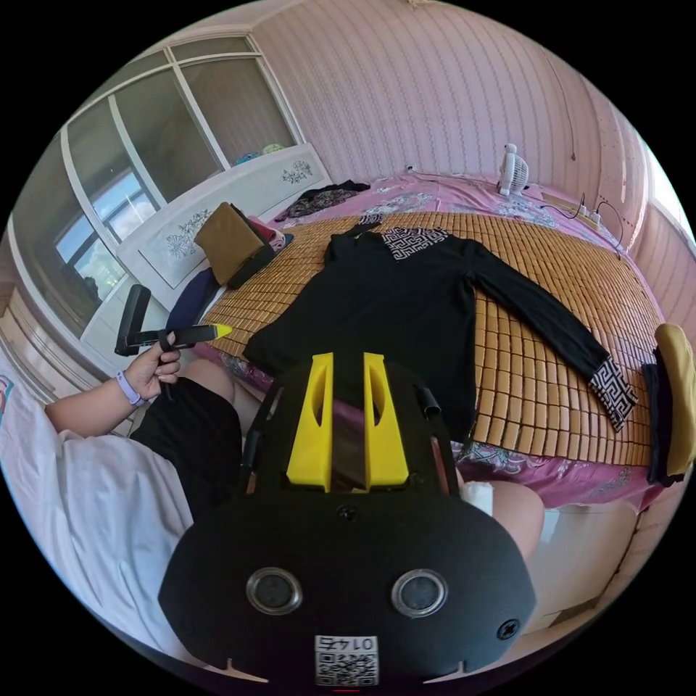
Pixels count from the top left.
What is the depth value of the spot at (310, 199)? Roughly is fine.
109 cm
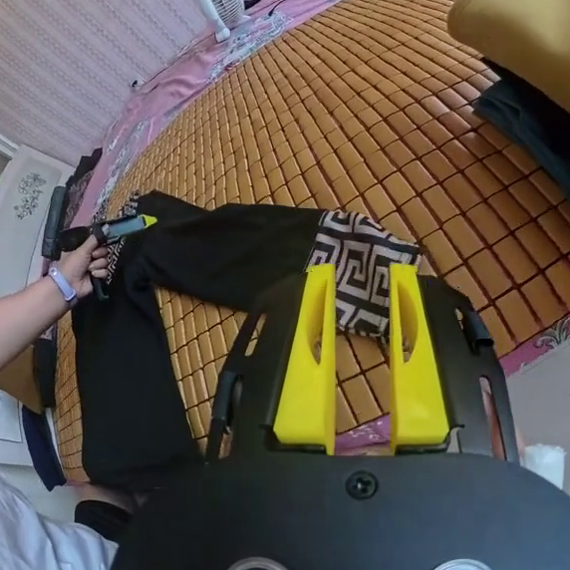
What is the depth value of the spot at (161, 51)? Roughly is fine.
120 cm
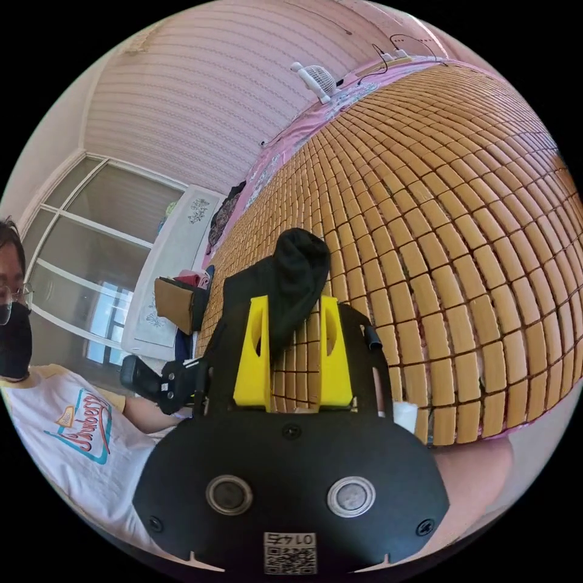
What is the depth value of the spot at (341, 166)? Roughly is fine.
27 cm
